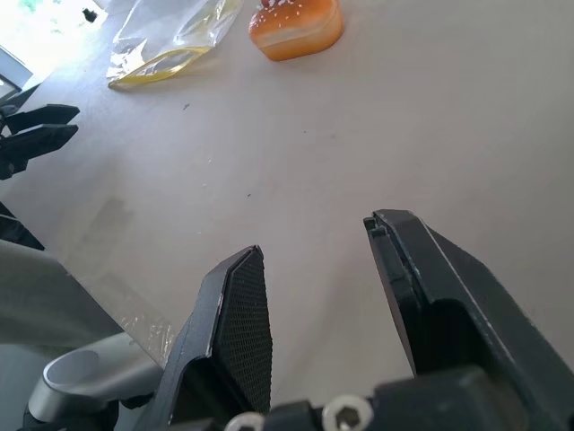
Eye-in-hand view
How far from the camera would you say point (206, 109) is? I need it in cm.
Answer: Somewhere near 30.6 cm.
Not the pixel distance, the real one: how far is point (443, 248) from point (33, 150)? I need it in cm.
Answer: Around 39.2 cm.
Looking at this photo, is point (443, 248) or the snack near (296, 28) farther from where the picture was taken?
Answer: My answer is the snack near (296, 28).
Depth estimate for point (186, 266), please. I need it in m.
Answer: Somewhere near 0.224 m.
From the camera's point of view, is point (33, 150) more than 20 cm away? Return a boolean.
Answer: True
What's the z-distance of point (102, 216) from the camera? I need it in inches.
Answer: About 12.2 in.
